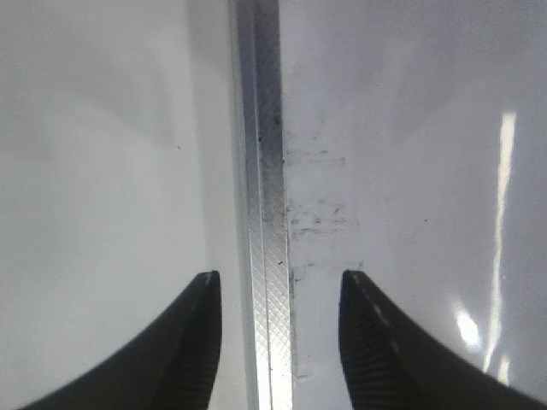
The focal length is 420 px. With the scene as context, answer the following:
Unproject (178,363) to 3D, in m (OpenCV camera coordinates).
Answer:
(-0.017, 0.031, 0.075)

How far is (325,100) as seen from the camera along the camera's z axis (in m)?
0.168

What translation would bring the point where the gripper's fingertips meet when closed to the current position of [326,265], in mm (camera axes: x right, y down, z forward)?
(21, -3, 64)

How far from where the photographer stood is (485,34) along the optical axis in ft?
0.588

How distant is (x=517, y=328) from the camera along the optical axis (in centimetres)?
21.9

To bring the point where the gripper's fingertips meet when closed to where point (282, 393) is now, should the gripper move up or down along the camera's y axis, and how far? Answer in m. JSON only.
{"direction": "down", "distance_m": 0.056}

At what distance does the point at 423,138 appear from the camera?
182 mm

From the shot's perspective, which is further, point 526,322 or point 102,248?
point 526,322

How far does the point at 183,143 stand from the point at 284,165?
0.135 ft

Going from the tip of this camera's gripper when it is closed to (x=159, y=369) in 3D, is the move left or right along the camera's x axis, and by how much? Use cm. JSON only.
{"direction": "left", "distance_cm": 2.2}

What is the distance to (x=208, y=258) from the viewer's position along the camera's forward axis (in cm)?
18.0

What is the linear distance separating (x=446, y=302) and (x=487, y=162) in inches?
2.73

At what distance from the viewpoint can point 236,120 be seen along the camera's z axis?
0.170 meters

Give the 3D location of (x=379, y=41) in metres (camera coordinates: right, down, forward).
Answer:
(0.042, -0.060, 0.169)

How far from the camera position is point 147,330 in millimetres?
86

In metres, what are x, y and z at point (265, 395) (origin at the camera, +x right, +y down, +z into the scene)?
(-0.004, 0.092, 0.190)

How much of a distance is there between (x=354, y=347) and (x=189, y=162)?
99 mm

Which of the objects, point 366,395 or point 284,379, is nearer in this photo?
point 366,395

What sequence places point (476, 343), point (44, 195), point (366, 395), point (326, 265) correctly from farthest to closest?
1. point (476, 343)
2. point (326, 265)
3. point (44, 195)
4. point (366, 395)

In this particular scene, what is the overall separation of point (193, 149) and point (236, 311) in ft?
0.246

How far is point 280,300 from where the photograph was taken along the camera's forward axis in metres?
0.182

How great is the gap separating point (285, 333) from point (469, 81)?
135 mm

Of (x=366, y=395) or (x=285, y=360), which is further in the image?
(x=285, y=360)

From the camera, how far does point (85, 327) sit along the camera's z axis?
0.174 m

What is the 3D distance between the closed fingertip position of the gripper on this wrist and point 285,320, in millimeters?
68

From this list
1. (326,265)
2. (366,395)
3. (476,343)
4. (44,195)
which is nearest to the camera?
(366,395)

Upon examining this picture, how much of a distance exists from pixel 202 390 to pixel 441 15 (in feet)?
0.536
